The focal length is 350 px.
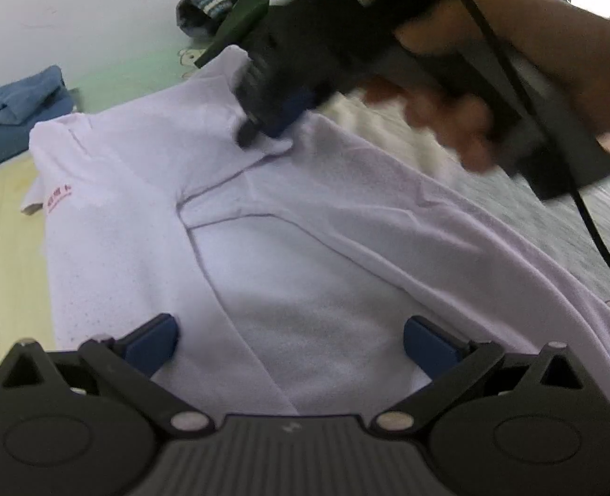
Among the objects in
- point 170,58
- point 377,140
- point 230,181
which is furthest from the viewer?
point 170,58

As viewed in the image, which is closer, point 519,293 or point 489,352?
point 489,352

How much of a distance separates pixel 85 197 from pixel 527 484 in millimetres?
254

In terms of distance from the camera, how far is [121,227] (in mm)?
186

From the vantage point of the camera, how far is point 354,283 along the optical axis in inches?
6.79

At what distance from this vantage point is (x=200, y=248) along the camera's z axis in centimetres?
18.9

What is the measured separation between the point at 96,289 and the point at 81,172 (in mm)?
120

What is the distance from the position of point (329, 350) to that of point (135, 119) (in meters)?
0.27

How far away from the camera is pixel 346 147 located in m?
0.25

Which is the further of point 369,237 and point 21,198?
point 21,198

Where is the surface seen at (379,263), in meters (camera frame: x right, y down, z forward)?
(0.038, 0.008, 0.178)

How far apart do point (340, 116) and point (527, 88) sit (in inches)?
9.27

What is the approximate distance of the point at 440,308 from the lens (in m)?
0.16

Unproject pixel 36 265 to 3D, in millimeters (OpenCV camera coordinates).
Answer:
(-178, 13, 183)

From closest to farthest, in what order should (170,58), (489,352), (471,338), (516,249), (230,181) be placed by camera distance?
(489,352)
(471,338)
(516,249)
(230,181)
(170,58)

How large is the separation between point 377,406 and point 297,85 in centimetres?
15.2

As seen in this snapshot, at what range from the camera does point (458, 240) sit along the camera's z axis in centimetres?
18.4

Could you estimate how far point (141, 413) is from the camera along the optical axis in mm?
62

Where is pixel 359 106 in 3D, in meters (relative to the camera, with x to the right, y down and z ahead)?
(0.058, -0.149, 0.348)

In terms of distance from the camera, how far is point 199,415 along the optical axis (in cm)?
6.2

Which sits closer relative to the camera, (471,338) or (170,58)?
(471,338)

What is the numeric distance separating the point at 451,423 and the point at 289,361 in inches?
3.57

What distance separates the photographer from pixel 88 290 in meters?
0.15
